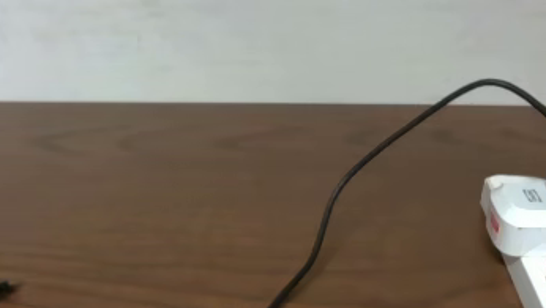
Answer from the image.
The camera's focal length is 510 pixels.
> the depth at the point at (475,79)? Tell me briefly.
Somewhere near 57.6 cm.
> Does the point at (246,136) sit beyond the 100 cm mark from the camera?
no
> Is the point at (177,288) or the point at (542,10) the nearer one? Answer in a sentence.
Pretty sure it's the point at (177,288).
